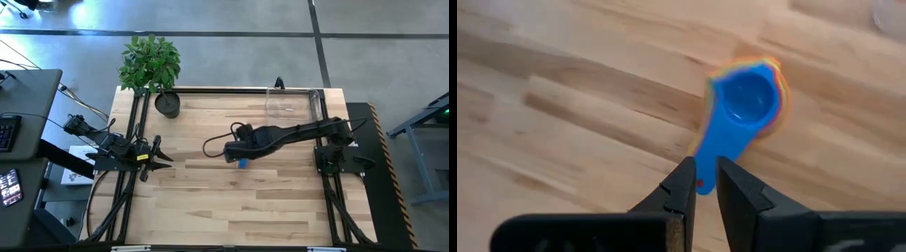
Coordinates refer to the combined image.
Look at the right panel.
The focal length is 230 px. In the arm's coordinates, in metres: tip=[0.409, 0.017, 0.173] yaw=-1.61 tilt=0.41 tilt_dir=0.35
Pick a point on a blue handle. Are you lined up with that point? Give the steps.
Blue handle: at (704, 157)
Going straight down, the gripper lands at: (716, 148)
Gap right in the picture ≈ -0.012 m
Gap up in the picture ≈ -0.008 m
Picture right, in the arm's axes = (cos(yaw), sin(yaw)) = (cos(-1.61), sin(-1.61)) = (-0.039, -0.999)
Picture up, in the arm's axes = (-sin(yaw), cos(yaw)) = (0.999, -0.039)
Move = gap right × picture right + gap up × picture up = -0.012 × (-0.039, -0.999) + (-0.008) × (0.999, -0.039) = (-0.008, 0.012) m
New position = tip + move = (0.409, 0.017) + (-0.008, 0.012) = (0.401, 0.029) m
Length of the move = √((-0.008)² + 0.012²) = 0.014 m
Lined up (within 0.02 m)? 0.014 < 0.02, so yes
